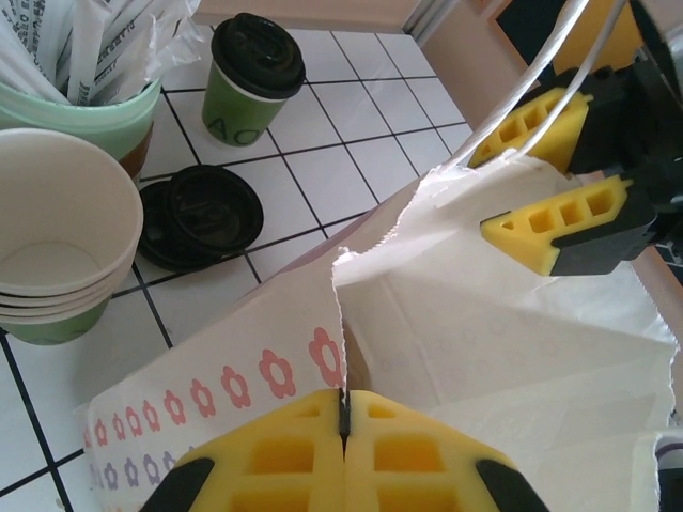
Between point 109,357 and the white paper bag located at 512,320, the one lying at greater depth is point 109,357.
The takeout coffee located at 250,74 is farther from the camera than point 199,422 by 20.2 centimetres.
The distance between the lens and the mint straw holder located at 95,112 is 23.5 centimetres.
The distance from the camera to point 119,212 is 24.1 centimetres.
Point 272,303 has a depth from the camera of 12.1 centimetres.
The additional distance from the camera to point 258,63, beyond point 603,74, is 16.3 centimetres.
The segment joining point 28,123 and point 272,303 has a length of 20.9 centimetres.
